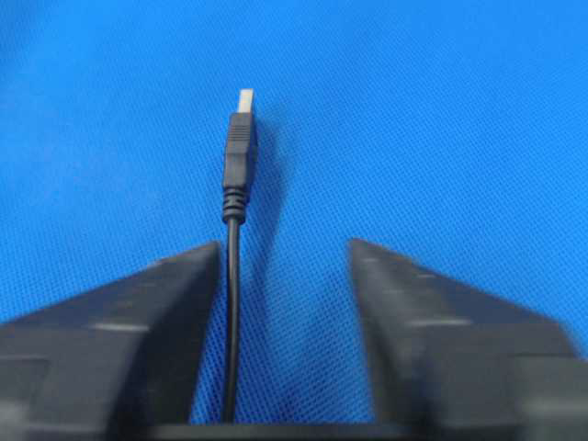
<question>I want to know how far the spot at 368,141 is from the camera. In mm, please. Roughly is fine. Reply in plain English.</question>
<answer>I'd estimate 192 millimetres.</answer>
<question>how far is it the spot at 368,141 to the spot at 427,124
In mm, please. Roughly is fine. Reply in plain English.</question>
<answer>About 20 millimetres, straight-line.</answer>
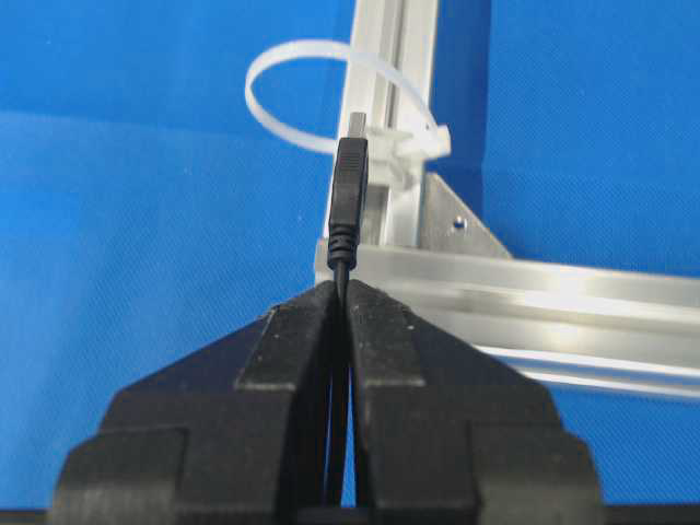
<question>I want to know how far the spot at 214,119 is from the camera. In mm, please. Roughly is fine. Reply in plain English.</question>
<answer>I'd estimate 266 millimetres.</answer>
<question>how far is it the spot at 214,119 to the spot at 412,400
In mm, please. Roughly is fine. Reply in plain English.</question>
<answer>About 208 millimetres, straight-line.</answer>
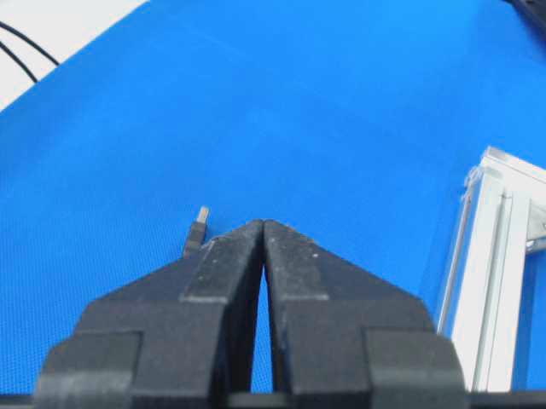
<question>I want to know how far the spot at 269,66 is from the camera. In mm, please. Roughly is fine. Reply in plain English.</question>
<answer>I'd estimate 372 millimetres.</answer>
<question>how far is it the spot at 26,99 to the spot at 269,66
In mm, please. Roughly is fine. Reply in plain English.</question>
<answer>About 153 millimetres, straight-line.</answer>
